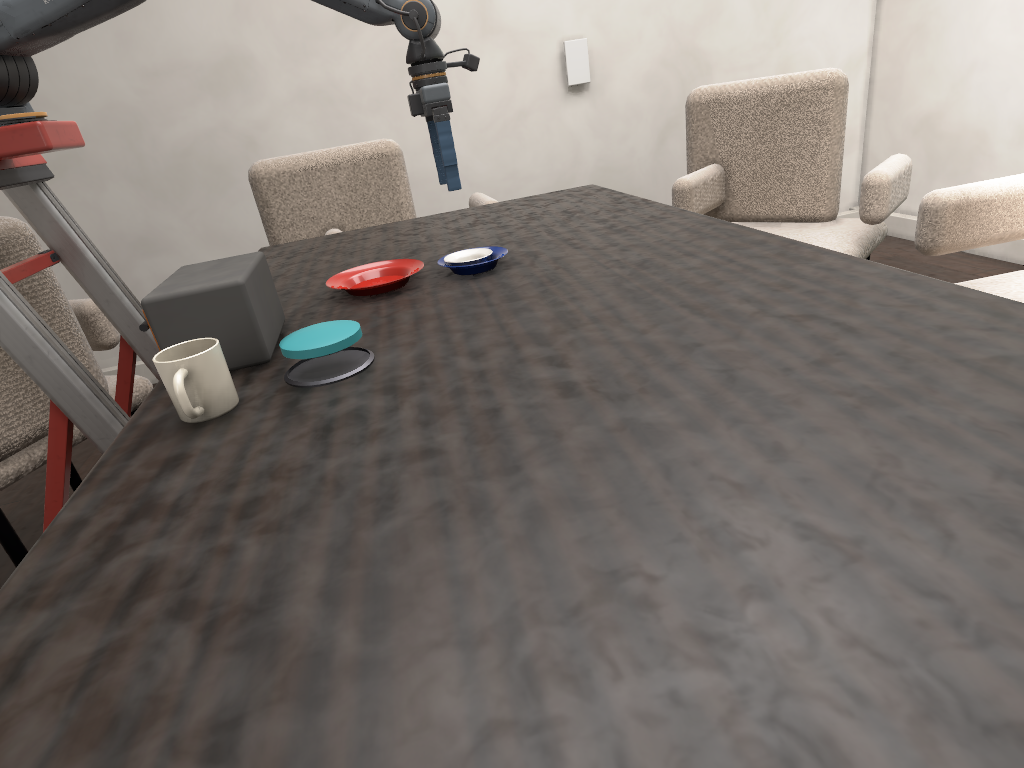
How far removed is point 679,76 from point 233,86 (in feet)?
7.307

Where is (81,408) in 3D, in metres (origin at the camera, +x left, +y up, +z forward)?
(0.817, -0.047, 1.152)

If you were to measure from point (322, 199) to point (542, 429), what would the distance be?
1.886 metres

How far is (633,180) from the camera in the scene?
3385mm

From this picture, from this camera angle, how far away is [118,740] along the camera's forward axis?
358 mm

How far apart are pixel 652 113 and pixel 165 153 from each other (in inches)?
96.09

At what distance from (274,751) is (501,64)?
321.2 cm

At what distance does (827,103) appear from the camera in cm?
197.6

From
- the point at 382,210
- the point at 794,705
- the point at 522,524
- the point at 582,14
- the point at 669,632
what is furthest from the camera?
the point at 582,14

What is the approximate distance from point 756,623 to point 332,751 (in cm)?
25.4

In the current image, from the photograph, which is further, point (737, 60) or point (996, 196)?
point (737, 60)

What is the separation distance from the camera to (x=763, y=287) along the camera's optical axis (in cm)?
88.6

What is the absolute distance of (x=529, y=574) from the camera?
0.431 m

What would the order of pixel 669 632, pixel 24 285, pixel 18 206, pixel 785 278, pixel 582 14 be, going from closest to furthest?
pixel 669 632 → pixel 785 278 → pixel 18 206 → pixel 24 285 → pixel 582 14

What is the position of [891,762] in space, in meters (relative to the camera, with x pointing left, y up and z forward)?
(-0.178, -0.178, 0.285)

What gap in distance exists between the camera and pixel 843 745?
29.5 cm

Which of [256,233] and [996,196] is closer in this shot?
[996,196]

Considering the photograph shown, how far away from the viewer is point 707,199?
86.76 inches

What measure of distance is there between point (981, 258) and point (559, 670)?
354.6 cm

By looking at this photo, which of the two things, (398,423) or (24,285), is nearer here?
(398,423)

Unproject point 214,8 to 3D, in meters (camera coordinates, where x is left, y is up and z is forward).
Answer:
(1.304, 1.646, 2.661)

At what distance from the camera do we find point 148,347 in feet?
4.915

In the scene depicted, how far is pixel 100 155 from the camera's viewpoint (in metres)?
2.777
